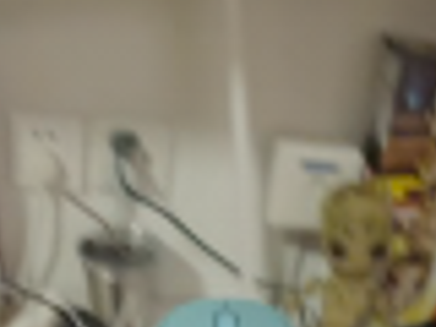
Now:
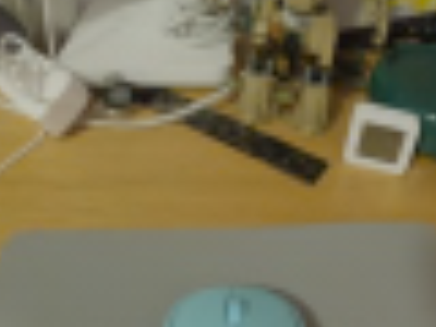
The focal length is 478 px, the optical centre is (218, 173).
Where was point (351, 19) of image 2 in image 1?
out of view
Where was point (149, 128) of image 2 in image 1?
out of view
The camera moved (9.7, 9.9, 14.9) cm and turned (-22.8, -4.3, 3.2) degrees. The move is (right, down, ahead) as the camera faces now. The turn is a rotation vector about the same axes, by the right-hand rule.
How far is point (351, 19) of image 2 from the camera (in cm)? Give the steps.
In image 1: out of view, so can't triangulate
Depth by eye ≈ 40.2 cm
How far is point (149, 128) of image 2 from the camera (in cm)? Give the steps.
In image 1: out of view, so can't triangulate
Depth by eye ≈ 33.9 cm
